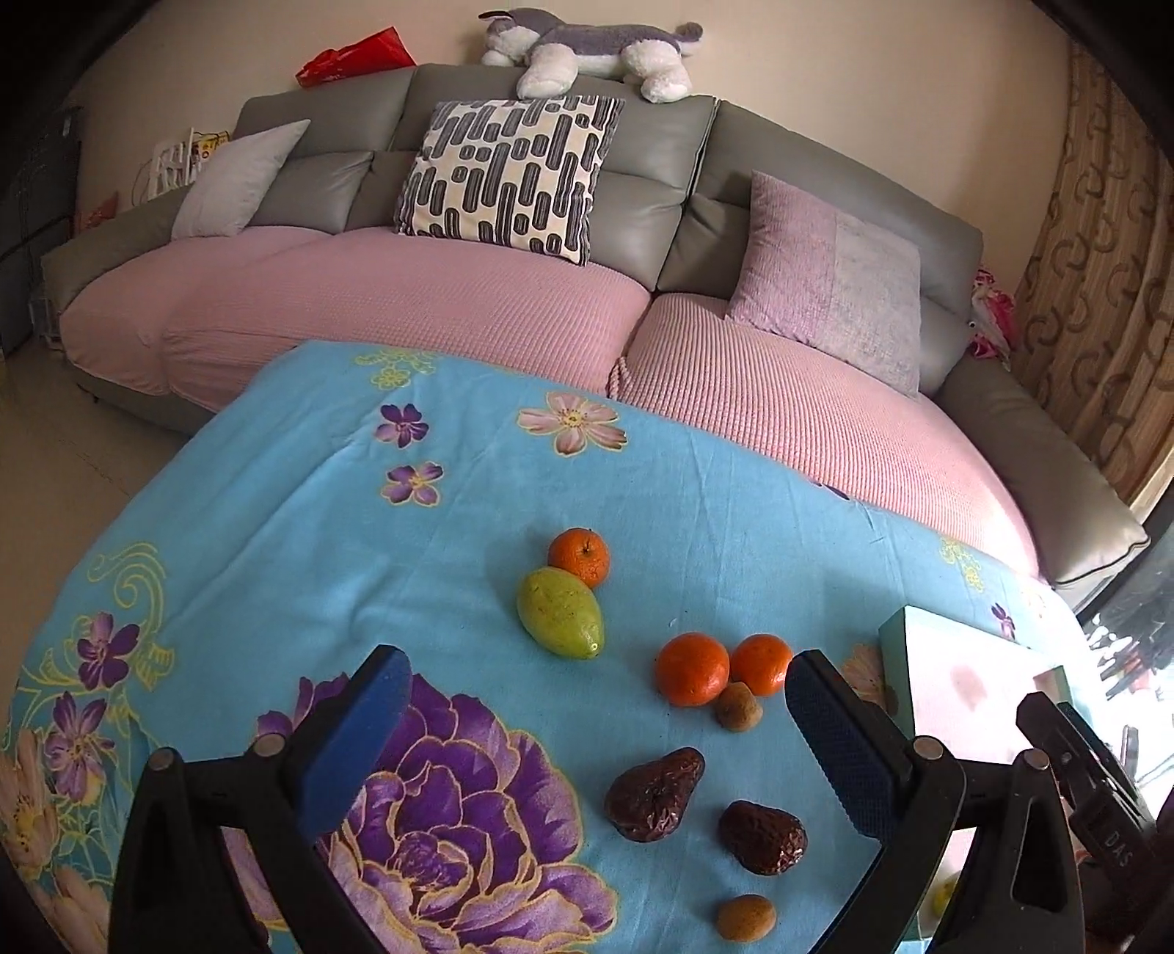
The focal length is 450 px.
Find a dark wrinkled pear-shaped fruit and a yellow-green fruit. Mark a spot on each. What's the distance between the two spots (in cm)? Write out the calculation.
Dark wrinkled pear-shaped fruit: pixel (646, 803), depth ≈ 15.6 cm
Yellow-green fruit: pixel (560, 614), depth ≈ 21.6 cm
Gap across the image ≈ 7.8 cm
Depth gap = 21.6 − 15.6 = 6.0 cm
Total distance = √(gap across the image² + depth gap²) = √(7.8² + 6.0²) = 9.8 cm
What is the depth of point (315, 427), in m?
0.287
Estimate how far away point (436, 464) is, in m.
0.297
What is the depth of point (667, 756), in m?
0.184
